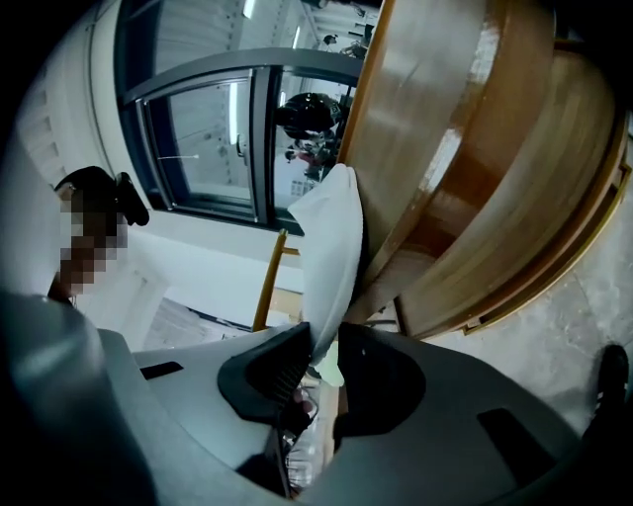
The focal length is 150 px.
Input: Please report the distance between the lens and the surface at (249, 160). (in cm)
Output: Approximately 64.3 cm.
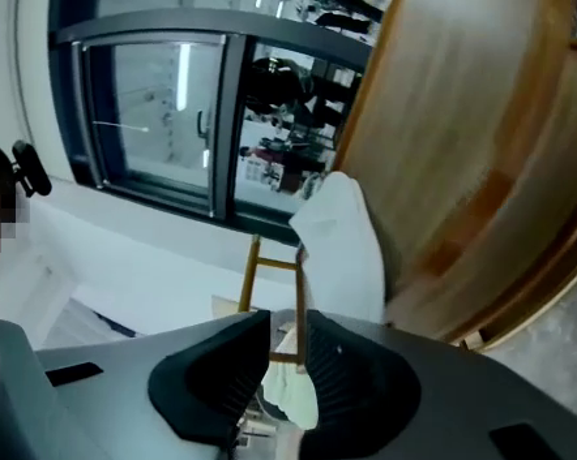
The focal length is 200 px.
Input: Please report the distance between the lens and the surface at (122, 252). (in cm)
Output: Approximately 91.8 cm.
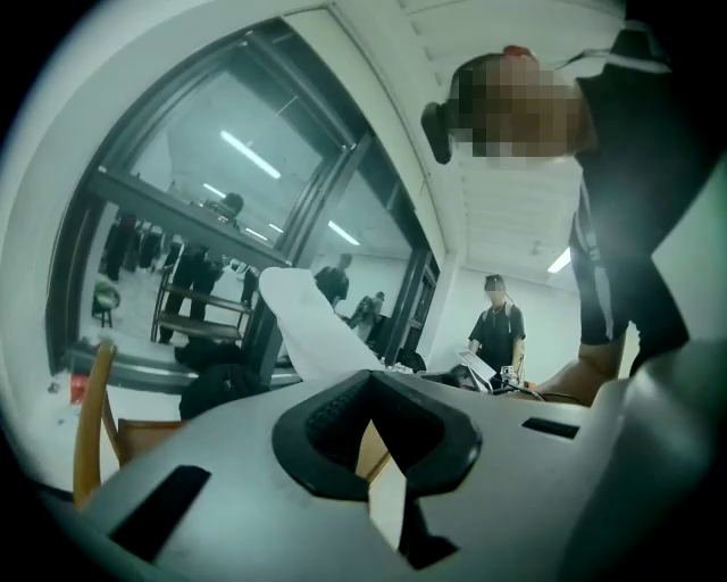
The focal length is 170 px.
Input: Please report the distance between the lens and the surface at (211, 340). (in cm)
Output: Approximately 67.7 cm.
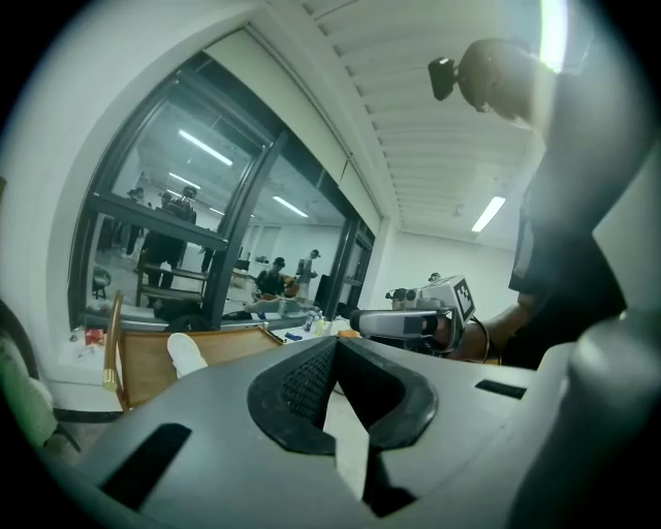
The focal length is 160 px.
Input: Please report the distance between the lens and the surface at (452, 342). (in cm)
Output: Approximately 16.1 cm.
